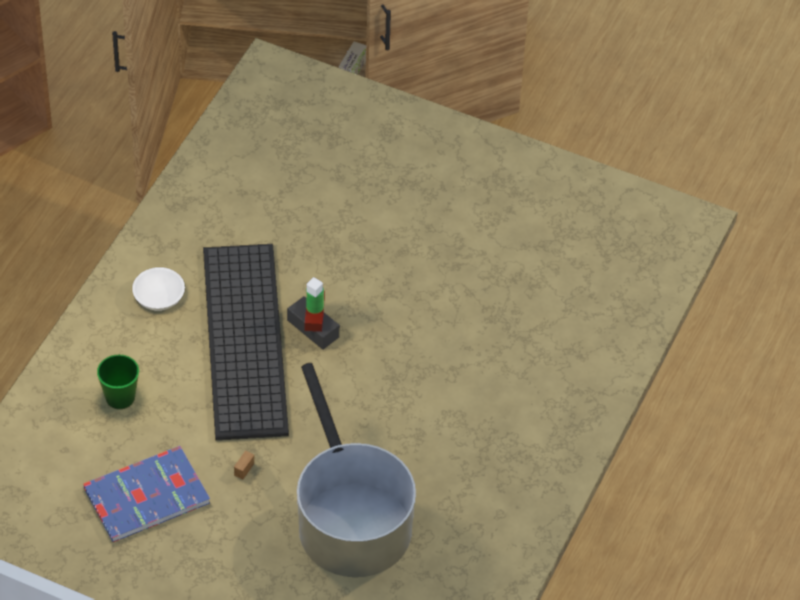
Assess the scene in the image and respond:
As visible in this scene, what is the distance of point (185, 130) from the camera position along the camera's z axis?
641.8cm

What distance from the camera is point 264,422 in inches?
194.52

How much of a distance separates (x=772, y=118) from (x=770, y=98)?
63 millimetres

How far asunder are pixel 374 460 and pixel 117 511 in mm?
449

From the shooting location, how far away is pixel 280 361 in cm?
503.0

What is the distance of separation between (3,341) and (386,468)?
1.475 m

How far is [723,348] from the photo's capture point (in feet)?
19.899

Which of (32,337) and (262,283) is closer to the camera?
(262,283)

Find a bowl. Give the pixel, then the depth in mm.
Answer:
(158,288), 5139 mm

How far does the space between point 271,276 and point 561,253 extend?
21.34 inches

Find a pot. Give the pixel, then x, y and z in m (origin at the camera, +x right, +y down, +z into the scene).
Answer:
[353,501], at (-0.080, 0.348, 4.856)

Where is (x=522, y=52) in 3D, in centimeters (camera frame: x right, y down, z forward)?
(27.6, -55.7, 631.9)

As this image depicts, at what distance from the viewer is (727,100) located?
6521 millimetres

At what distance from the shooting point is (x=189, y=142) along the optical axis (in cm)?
537.0

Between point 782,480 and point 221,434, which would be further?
point 782,480

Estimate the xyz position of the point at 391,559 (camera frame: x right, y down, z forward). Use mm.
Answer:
(-14, 440, 4759)

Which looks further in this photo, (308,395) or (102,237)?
(102,237)

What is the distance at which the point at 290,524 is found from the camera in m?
4.828

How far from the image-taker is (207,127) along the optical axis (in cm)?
539.5
